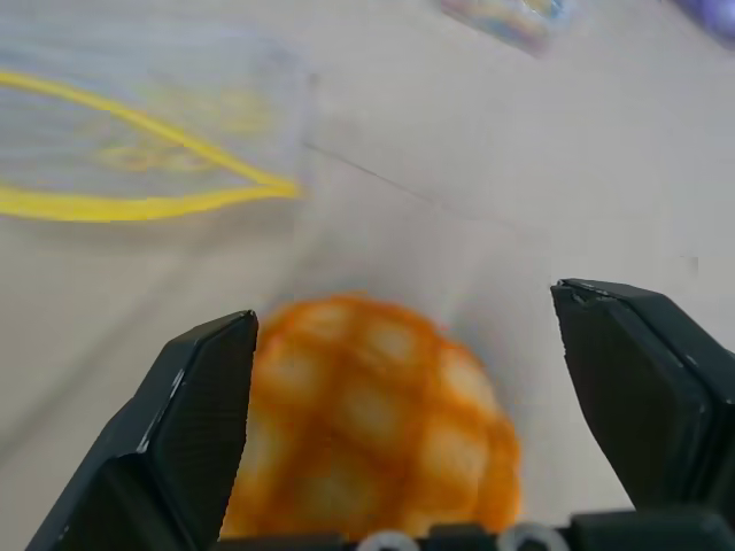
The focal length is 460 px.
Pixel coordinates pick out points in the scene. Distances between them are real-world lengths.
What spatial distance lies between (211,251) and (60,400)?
0.220ft

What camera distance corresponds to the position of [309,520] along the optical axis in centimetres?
9.5

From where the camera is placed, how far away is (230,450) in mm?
81

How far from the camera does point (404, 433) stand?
0.109 m

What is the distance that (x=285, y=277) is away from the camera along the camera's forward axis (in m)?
0.167

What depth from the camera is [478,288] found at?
17.2cm

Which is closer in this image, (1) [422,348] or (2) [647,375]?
(2) [647,375]

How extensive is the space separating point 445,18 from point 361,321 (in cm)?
27.2

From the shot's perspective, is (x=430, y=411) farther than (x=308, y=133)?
No

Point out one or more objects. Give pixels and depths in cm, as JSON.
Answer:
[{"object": "round orange-yellow grid-topped bun", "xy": [368, 432], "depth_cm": 10.9}]

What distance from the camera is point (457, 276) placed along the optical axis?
0.176 metres

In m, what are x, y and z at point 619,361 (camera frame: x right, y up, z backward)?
(0.042, -0.014, -0.072)

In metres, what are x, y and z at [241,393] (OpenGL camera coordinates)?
(-0.024, -0.024, -0.089)

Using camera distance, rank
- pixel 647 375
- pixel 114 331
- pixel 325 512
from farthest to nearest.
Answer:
pixel 114 331 → pixel 325 512 → pixel 647 375

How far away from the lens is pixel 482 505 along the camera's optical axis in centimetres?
10.6

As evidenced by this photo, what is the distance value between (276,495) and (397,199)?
0.134 m

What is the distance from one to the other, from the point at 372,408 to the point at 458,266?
0.084 meters

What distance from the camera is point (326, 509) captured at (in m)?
0.098
